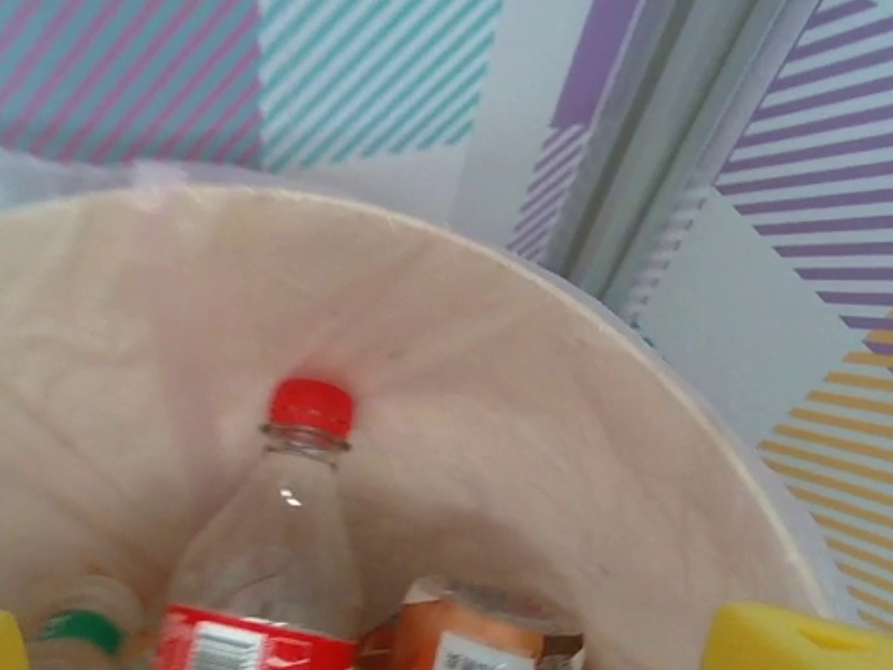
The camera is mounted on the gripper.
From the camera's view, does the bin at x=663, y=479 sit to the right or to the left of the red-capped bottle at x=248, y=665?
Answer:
Right.
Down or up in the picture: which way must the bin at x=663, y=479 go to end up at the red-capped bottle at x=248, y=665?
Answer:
Down.
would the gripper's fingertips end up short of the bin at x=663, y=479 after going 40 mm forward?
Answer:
Yes.
